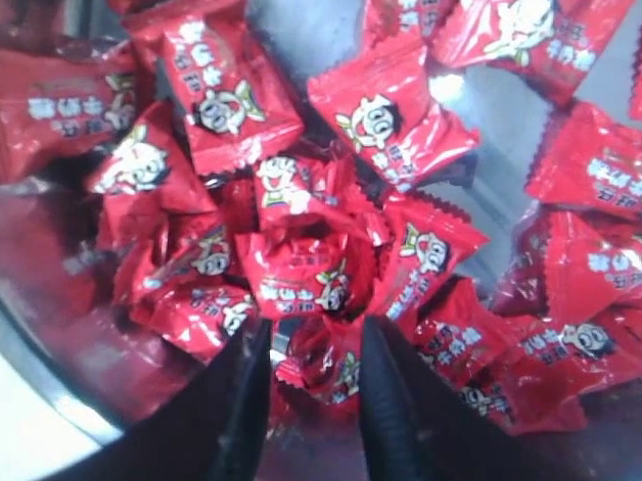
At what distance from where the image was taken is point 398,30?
113 mm

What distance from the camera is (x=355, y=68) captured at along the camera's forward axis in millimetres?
116

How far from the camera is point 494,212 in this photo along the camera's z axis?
5.74 inches

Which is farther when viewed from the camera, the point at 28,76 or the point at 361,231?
the point at 361,231

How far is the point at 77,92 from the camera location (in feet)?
0.351

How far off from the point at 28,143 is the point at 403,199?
89mm

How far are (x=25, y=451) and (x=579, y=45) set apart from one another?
8.64 inches

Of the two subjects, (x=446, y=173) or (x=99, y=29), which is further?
(x=446, y=173)

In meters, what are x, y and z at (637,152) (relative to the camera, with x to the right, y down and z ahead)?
(0.078, -0.022, 0.124)

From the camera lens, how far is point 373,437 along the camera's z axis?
10.3 cm

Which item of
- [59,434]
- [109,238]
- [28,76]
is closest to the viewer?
[28,76]

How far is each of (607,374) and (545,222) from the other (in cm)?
4.4

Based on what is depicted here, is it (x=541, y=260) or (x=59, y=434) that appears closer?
(x=541, y=260)

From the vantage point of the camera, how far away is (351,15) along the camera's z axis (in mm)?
121

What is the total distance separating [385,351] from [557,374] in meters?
0.074

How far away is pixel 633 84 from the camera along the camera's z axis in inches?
5.12

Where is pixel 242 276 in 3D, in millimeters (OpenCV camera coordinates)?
(-22, 10, 144)

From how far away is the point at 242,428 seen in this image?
8.1 cm

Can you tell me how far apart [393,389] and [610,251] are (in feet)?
0.268

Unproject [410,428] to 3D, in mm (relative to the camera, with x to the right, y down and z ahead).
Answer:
(13, 27, 75)

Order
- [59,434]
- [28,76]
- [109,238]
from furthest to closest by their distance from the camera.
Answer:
1. [59,434]
2. [109,238]
3. [28,76]

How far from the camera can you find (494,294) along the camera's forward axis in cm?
15.9

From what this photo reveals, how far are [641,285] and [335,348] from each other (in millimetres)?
84
